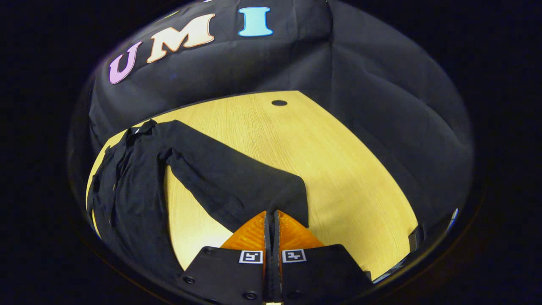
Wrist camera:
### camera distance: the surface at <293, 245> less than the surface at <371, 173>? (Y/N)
Y

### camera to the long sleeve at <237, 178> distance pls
22.0 centimetres

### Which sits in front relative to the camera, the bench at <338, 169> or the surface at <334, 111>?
the bench at <338, 169>

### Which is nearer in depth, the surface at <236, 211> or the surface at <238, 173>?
the surface at <236, 211>

